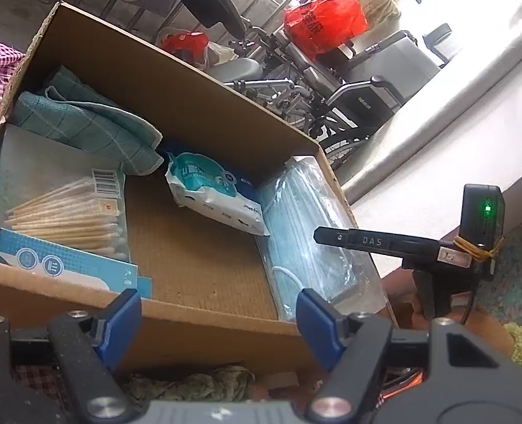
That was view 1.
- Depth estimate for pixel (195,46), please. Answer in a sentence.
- Along the camera's viewing axis, pixel (195,46) is 142.7 cm out.
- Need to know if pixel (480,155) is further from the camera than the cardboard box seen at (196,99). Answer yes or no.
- yes
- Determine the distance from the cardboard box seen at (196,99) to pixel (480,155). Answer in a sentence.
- The distance separating the cardboard box seen at (196,99) and pixel (480,155) is roughly 93.9 cm.
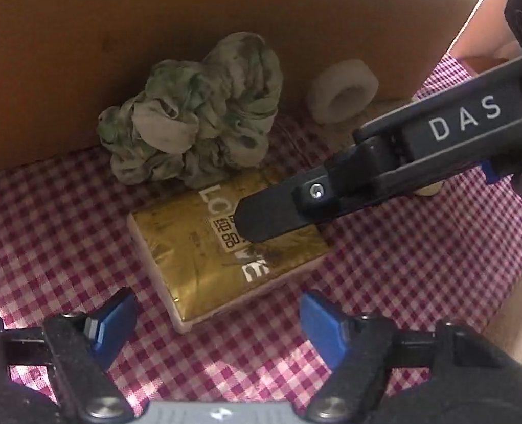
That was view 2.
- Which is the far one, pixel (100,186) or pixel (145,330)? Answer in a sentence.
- Of pixel (100,186) and pixel (145,330), the more remote from the camera is pixel (100,186).
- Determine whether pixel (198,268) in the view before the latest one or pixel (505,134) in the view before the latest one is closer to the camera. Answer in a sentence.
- Comparing pixel (198,268) in the view before the latest one and pixel (505,134) in the view before the latest one, the smaller distance from the camera belongs to pixel (198,268) in the view before the latest one.
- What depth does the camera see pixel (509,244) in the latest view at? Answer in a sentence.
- Judging by eye, pixel (509,244) in the latest view is 25.2 cm from the camera.
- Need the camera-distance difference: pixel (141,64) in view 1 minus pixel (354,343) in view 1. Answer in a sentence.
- Pixel (141,64) in view 1 is more remote from the camera than pixel (354,343) in view 1 by 26.8 cm.
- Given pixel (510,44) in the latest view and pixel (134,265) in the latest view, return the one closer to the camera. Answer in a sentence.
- Weighing pixel (510,44) in the latest view against pixel (134,265) in the latest view for camera distance, the nearer is pixel (134,265) in the latest view.
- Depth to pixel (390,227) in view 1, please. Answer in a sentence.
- The camera depth at pixel (390,227) in view 1 is 117.2 cm.
